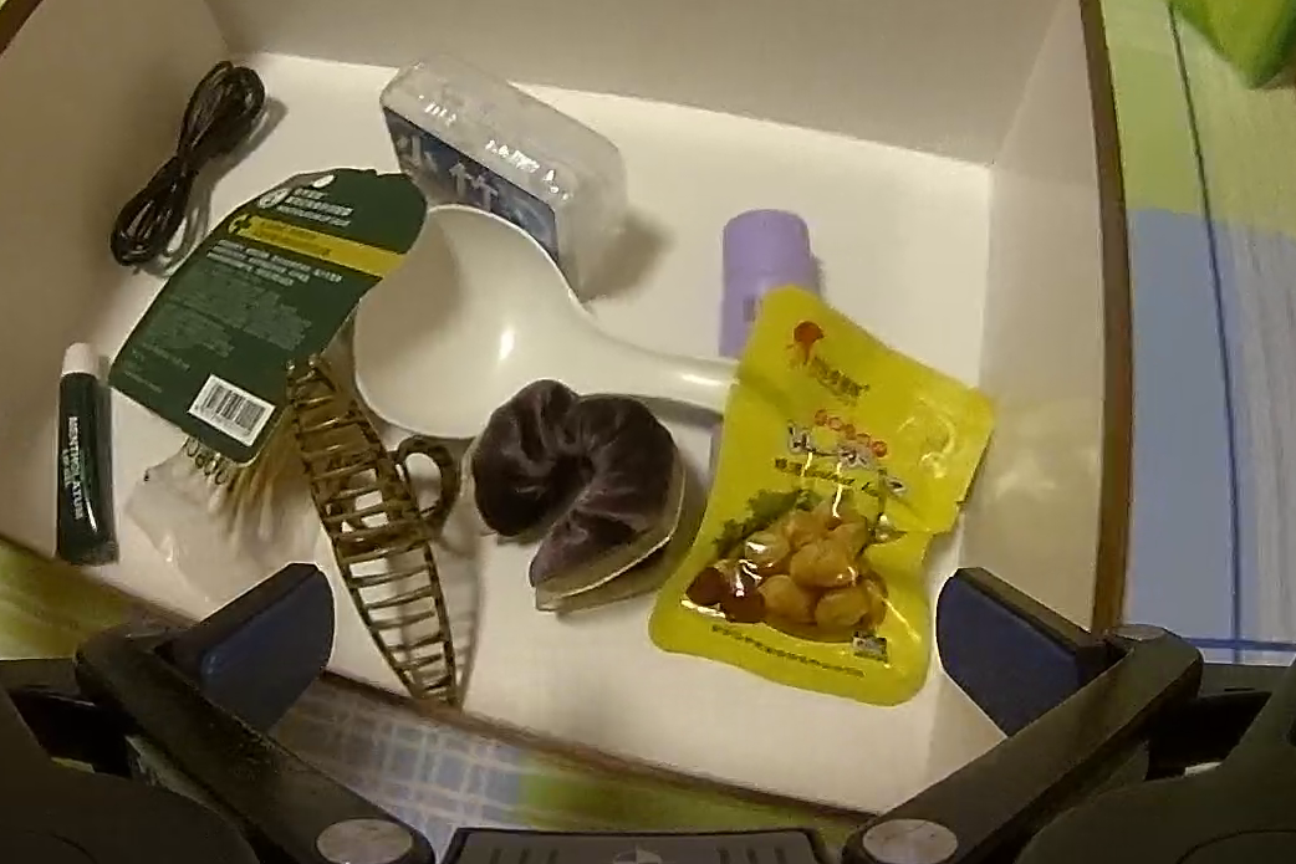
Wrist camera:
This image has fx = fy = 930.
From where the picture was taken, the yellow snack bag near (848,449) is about 0.265 meters away.
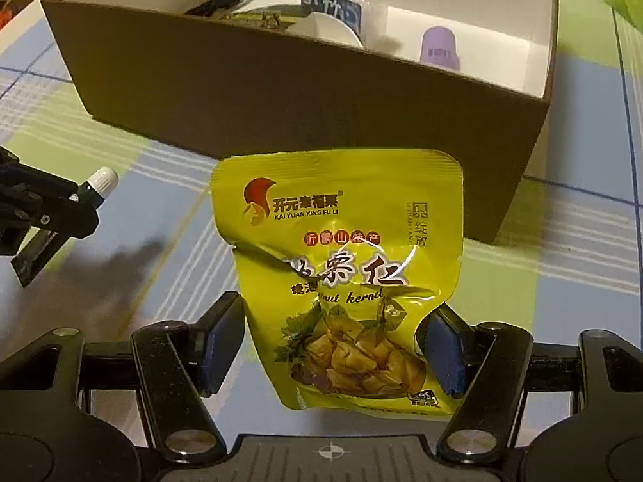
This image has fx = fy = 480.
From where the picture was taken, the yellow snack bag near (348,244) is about 0.140 meters away.
